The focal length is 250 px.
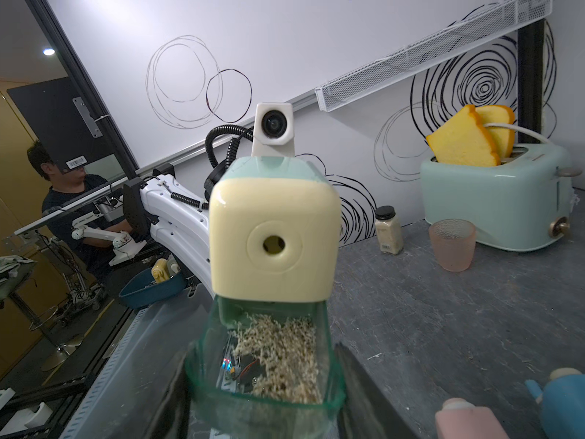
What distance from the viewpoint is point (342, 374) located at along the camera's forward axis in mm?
79

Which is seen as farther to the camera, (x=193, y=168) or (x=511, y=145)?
(x=193, y=168)

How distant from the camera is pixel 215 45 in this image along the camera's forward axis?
575mm

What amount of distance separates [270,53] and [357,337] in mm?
618

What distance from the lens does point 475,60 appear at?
2.129ft

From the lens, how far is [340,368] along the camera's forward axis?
8.2cm

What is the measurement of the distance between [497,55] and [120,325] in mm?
1264

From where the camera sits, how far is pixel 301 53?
1.976 ft

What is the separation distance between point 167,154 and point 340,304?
58.1cm

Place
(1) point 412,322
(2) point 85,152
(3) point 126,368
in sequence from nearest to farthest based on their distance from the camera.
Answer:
1. (1) point 412,322
2. (3) point 126,368
3. (2) point 85,152

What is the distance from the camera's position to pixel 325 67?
619 millimetres

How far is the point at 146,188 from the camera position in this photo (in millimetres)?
384

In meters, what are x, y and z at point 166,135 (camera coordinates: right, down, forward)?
(-0.348, -0.215, 0.635)

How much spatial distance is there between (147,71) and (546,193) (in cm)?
84.9

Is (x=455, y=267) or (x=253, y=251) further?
(x=455, y=267)

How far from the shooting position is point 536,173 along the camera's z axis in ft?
1.487

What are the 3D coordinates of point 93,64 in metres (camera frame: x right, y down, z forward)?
(-0.499, -0.362, 0.554)

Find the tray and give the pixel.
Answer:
(261, 412)
